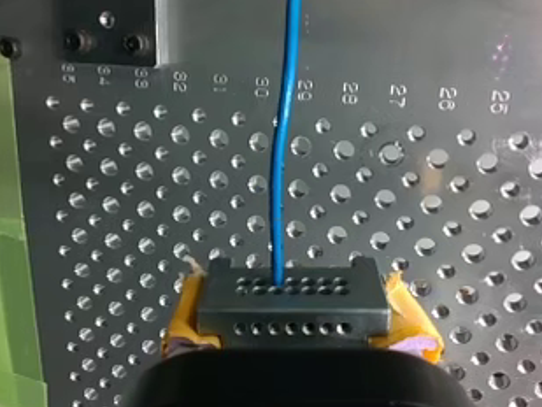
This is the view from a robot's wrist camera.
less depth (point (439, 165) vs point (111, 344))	point (439, 165)
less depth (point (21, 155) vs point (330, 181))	point (330, 181)
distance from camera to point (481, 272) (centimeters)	23
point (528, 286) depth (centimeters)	23
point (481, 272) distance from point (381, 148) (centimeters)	7
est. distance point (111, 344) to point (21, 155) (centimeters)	12
